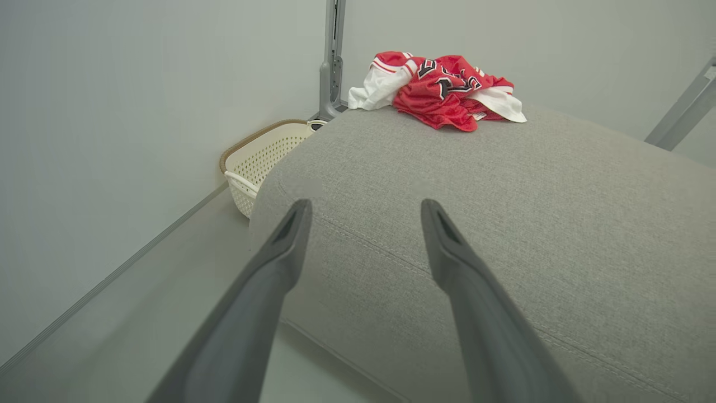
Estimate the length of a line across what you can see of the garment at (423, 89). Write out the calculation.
Actual size ~ 24.0 cm
Endpoints: (363, 83), (519, 99)
Size in pixels = sqrt((519 - 363)**2 + (99 - 83)**2) = 157 px
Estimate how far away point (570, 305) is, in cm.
22.6
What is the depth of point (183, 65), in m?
0.453
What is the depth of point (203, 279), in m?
0.497
